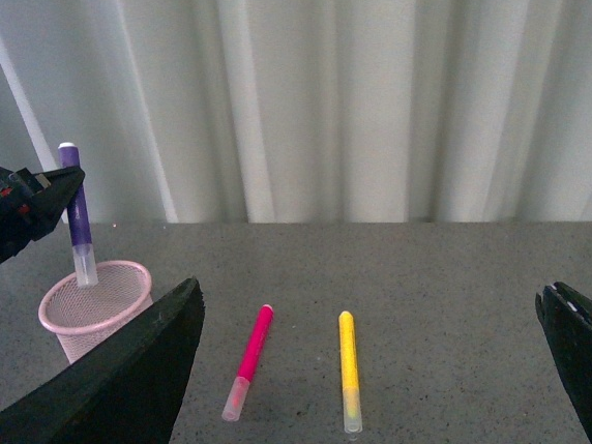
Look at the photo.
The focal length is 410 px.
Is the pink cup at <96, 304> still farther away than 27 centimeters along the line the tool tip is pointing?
no
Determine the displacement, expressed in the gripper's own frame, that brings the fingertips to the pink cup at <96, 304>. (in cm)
It's 22.5 centimeters to the left, 20.2 centimeters down and 20.2 centimeters forward.
